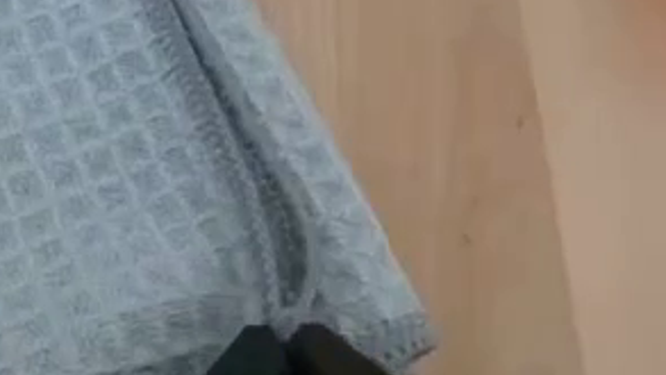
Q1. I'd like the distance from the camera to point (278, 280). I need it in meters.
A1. About 0.132 m.

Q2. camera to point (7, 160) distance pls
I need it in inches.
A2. About 5.0 in.

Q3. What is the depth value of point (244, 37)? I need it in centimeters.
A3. About 14.3 cm.

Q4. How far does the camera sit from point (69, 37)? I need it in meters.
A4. About 0.141 m.

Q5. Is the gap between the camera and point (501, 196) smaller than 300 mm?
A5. Yes.

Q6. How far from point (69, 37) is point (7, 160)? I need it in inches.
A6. About 1.2 in.

